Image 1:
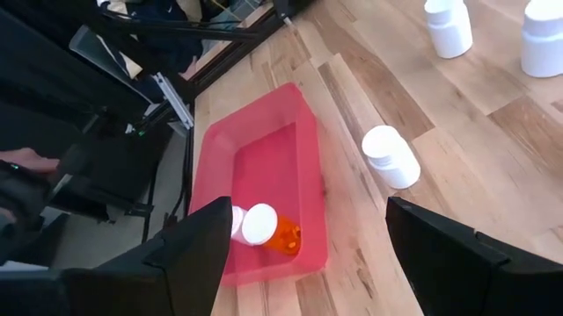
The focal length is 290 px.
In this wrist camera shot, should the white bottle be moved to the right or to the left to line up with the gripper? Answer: left
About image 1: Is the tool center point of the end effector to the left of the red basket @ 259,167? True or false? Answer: false
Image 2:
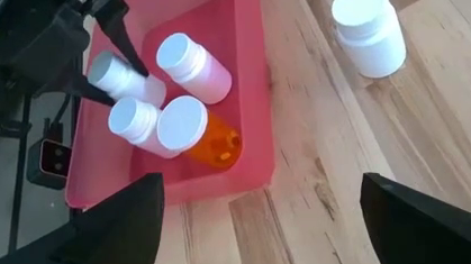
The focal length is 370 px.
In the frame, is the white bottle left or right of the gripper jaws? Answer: right
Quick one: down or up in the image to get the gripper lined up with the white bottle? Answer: up
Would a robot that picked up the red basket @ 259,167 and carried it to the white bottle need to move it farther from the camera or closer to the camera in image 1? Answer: closer
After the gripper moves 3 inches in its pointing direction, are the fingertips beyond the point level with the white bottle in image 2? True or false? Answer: false
